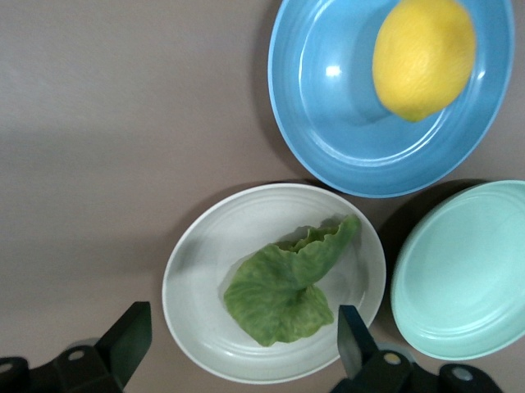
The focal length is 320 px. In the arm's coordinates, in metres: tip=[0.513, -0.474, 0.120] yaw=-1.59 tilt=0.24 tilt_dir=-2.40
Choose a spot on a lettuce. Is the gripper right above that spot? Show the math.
Lettuce: pixel (274, 300)
Going straight down, the gripper lands at: (229, 237)
Offset right in the image ≈ 0.036 m
Offset up in the image ≈ -0.061 m
Image right, in the arm's axes = (cos(yaw), sin(yaw)) = (cos(-1.59), sin(-1.59)) = (-0.019, -1.000)
Image up, in the arm's axes = (-sin(yaw), cos(yaw)) = (1.000, -0.019)
Move = offset right × image right + offset up × image up = 0.036 × (-0.019, -1.000) + (-0.061) × (1.000, -0.019) = (-0.062, -0.035) m
Goal = tip + move = (0.513, -0.474) + (-0.062, -0.035) = (0.451, -0.509) m
Length of the move = √((-0.062)² + (-0.035)²) = 0.071 m
Lined up (within 0.02 m)? 0.071 ≥ 0.02, so no
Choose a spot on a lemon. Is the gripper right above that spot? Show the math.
Lemon: pixel (425, 42)
Going straight down, the gripper lands at: (229, 237)
Offset right in the image ≈ 0.126 m
Offset up in the image ≈ 0.145 m
Image right, in the arm's axes = (cos(yaw), sin(yaw)) = (cos(-1.59), sin(-1.59)) = (-0.019, -1.000)
Image up, in the arm's axes = (-sin(yaw), cos(yaw)) = (1.000, -0.019)
Move = offset right × image right + offset up × image up = 0.126 × (-0.019, -1.000) + 0.145 × (1.000, -0.019) = (0.143, -0.129) m
Goal = tip + move = (0.513, -0.474) + (0.143, -0.129) = (0.656, -0.603) m
Length of the move = √(0.143² + (-0.129)²) = 0.193 m
Lined up (within 0.02 m)? 0.193 ≥ 0.02, so no
